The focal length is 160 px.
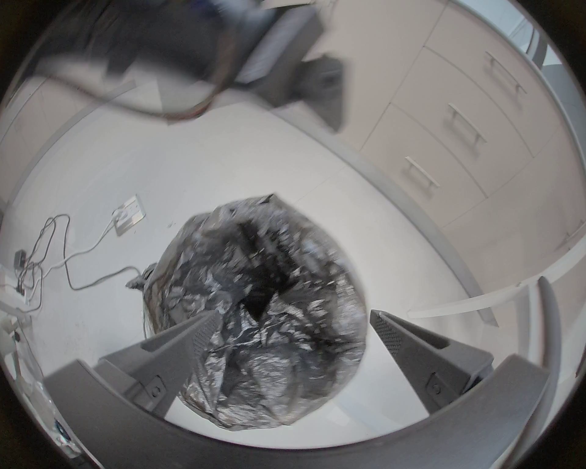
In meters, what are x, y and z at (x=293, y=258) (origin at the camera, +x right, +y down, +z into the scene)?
(0.001, 0.032, 0.204)

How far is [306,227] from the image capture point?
189 mm

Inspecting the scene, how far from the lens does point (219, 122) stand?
0.650m

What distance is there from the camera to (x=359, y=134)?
0.517m

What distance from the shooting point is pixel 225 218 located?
17.2cm

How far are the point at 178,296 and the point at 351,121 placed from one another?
2.306ft

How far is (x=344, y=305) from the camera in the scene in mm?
165

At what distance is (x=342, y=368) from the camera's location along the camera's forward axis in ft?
0.419

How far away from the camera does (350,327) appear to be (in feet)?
0.506

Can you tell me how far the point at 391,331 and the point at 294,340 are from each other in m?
0.142

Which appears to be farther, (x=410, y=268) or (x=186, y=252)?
(x=410, y=268)

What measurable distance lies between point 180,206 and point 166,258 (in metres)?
0.375

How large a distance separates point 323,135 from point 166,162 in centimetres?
69.9

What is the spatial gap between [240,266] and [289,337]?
11.2 centimetres

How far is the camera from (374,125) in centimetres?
45.4

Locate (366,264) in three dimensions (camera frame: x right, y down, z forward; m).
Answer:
(0.236, 0.097, 0.476)

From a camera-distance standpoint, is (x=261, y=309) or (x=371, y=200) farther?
(x=371, y=200)

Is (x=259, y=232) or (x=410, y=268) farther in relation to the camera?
(x=410, y=268)

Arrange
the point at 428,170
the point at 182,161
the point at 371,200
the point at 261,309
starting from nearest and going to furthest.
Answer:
the point at 261,309
the point at 428,170
the point at 182,161
the point at 371,200

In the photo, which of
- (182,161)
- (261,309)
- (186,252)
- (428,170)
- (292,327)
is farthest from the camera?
(182,161)

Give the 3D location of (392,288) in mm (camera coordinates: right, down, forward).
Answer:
(331, 179, 457)

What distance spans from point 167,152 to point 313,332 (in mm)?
779

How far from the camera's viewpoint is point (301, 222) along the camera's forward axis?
7.52 inches
